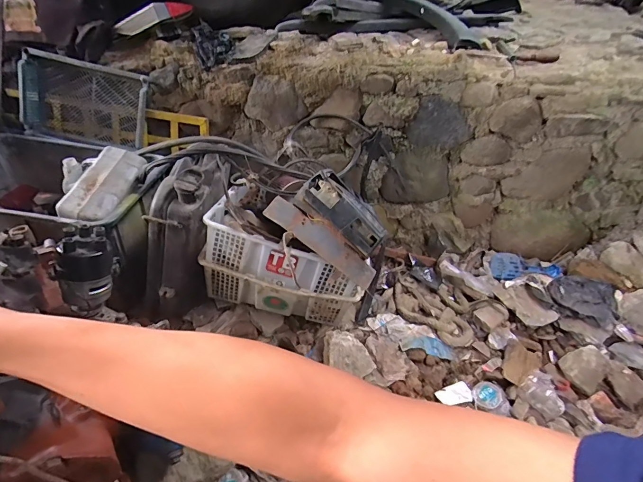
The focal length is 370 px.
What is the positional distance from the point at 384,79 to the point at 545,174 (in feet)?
2.049

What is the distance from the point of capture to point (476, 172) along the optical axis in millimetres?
1257

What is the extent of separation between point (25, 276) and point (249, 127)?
882mm

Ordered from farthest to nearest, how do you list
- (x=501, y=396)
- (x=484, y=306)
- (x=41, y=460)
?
(x=484, y=306), (x=501, y=396), (x=41, y=460)

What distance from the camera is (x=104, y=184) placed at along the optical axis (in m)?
0.987

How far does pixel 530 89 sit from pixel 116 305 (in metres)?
1.393

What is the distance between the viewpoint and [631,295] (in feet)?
3.770

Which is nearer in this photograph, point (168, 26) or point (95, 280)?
point (95, 280)

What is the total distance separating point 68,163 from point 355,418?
1.305 m

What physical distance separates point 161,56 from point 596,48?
136.6cm

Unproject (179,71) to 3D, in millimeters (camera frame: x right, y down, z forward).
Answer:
(-469, -560, 1215)

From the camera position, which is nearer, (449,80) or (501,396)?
(501,396)

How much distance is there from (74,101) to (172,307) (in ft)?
2.572

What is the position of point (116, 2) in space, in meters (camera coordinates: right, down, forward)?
(-0.711, -0.831, 1.277)

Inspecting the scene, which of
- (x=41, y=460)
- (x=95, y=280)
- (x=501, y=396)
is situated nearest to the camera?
(x=41, y=460)

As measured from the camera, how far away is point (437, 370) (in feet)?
3.478

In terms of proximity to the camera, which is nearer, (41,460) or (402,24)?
(41,460)

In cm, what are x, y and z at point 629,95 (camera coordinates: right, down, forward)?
(87.2, -41.1, 103.8)

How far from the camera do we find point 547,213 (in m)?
1.292

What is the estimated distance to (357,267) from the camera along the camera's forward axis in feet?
3.292

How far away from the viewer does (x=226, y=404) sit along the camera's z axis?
0.762 feet

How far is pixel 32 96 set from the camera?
3.955 feet

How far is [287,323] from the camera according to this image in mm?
1194
